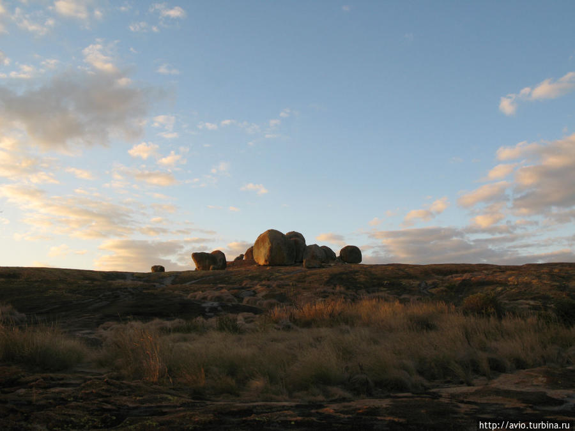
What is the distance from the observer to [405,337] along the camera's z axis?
8430mm

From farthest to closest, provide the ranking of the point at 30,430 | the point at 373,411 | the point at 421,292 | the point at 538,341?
the point at 421,292 > the point at 538,341 > the point at 373,411 > the point at 30,430

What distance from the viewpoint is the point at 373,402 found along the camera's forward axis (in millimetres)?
4688

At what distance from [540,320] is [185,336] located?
31.4 feet

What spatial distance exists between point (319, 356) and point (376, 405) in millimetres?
2099

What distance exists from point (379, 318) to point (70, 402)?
930 centimetres

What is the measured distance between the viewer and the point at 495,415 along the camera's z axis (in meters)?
3.95

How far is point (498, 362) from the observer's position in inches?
273

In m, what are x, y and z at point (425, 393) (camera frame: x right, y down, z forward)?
(1.95, 2.51, 5.41)

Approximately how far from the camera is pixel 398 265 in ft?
135

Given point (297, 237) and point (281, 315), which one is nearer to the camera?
point (281, 315)

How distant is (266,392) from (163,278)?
40.1 meters

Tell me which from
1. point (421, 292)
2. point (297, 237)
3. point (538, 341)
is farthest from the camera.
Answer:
point (297, 237)

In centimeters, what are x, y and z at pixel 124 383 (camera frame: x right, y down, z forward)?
(-227, 234, 532)

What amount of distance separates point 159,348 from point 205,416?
3420mm

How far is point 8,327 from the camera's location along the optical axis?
8.49m

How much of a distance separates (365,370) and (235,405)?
8.71ft

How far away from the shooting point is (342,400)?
5.14m

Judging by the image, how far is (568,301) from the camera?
1084 centimetres

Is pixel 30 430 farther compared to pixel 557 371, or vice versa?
pixel 557 371

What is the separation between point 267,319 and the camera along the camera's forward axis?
45.4 feet

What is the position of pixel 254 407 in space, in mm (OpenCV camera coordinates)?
(-378, 2208, 4395)
